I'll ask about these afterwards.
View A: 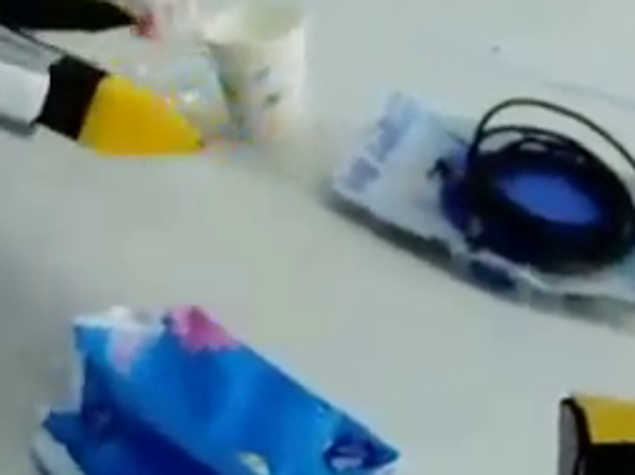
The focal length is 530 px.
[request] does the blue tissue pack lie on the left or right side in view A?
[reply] left
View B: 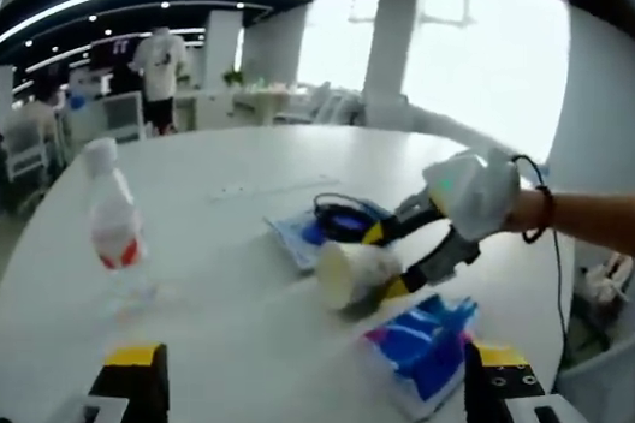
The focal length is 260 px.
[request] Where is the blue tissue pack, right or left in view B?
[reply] right
